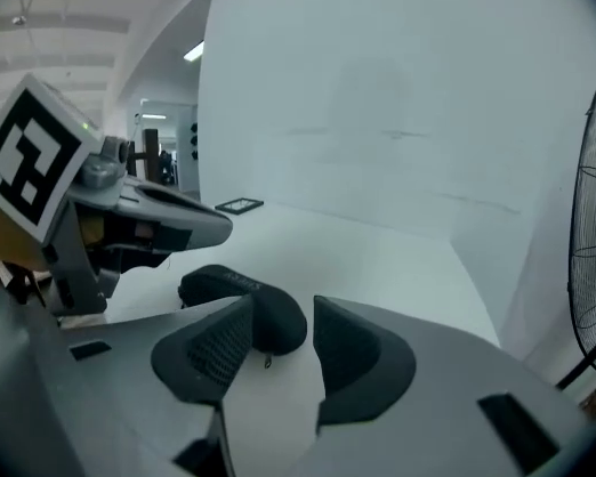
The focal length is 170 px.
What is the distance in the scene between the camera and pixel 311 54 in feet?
1.252

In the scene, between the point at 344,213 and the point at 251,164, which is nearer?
the point at 344,213

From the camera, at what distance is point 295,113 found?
49.7 cm

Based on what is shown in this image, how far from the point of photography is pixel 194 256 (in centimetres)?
31.0

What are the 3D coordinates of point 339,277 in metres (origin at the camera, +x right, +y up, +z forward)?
(0.071, -0.068, 0.293)

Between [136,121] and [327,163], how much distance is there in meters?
2.112

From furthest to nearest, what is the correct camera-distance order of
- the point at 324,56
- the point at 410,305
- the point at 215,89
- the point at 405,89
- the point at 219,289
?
the point at 215,89, the point at 324,56, the point at 405,89, the point at 410,305, the point at 219,289

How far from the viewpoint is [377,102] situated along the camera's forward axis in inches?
14.85

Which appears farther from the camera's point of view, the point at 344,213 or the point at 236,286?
the point at 344,213

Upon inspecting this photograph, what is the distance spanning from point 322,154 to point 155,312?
1.857 feet

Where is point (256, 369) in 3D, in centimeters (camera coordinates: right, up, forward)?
(-3.9, -13.1, 15.1)

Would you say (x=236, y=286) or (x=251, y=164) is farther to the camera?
(x=251, y=164)

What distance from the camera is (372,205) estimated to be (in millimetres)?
497

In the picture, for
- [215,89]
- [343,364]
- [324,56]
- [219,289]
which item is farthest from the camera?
[215,89]

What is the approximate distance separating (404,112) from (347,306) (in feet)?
1.733

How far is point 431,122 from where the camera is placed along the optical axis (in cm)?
33.5

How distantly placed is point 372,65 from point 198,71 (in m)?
4.614

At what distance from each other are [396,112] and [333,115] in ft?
0.613

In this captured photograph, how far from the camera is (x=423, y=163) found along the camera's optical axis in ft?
1.273

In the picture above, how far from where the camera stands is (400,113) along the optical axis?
363 mm

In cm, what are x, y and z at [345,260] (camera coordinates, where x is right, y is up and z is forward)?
(9.3, -4.5, 33.9)

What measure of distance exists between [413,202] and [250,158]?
61.6 centimetres

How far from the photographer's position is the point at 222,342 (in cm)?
7.9
